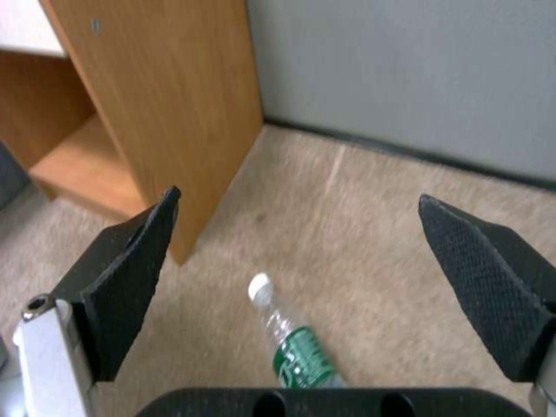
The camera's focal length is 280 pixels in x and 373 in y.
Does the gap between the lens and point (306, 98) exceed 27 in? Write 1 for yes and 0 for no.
0
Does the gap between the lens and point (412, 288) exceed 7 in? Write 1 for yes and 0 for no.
1
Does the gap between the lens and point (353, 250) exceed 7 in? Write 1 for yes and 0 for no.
1
